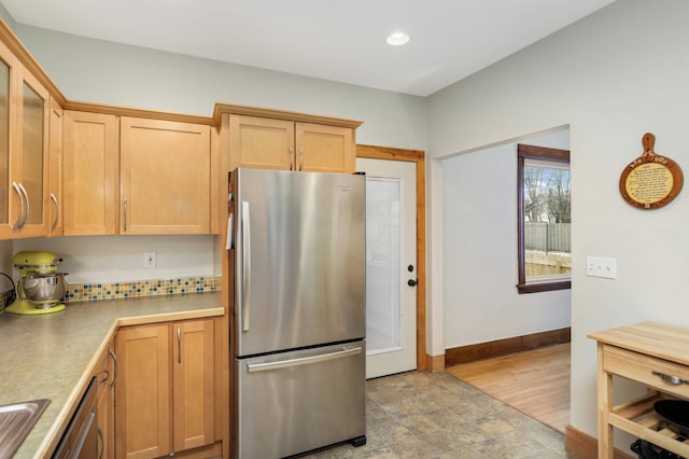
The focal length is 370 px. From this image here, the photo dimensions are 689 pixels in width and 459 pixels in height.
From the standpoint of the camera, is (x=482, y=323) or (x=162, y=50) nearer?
(x=162, y=50)

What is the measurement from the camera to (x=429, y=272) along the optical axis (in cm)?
354

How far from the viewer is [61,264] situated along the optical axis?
241 centimetres

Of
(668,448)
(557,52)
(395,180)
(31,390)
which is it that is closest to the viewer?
(31,390)

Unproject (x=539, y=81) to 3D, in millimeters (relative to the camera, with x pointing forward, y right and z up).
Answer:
(2500, 1326, 1005)

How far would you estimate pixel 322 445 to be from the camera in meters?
2.27

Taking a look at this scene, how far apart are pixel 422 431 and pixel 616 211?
183cm

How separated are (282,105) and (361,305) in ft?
5.69

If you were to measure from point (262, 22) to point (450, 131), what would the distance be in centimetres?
183

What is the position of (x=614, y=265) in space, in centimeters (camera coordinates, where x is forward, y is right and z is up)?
(208, 152, -20)

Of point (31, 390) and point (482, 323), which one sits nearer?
point (31, 390)

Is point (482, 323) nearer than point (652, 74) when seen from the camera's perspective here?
No

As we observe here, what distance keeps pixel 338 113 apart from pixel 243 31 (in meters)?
1.05

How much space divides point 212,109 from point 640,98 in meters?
2.68

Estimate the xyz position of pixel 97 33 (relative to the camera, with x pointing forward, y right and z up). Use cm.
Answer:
(240, -161, 127)

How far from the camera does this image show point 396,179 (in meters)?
3.46

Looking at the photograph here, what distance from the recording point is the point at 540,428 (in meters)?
2.54

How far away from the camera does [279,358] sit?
2148 millimetres

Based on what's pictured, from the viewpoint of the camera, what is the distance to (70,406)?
112cm

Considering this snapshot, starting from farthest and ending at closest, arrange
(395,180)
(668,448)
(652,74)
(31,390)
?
1. (395,180)
2. (652,74)
3. (668,448)
4. (31,390)

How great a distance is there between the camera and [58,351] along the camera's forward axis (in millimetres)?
1528

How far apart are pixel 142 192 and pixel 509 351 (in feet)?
12.4

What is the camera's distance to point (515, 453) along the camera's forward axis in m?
2.26
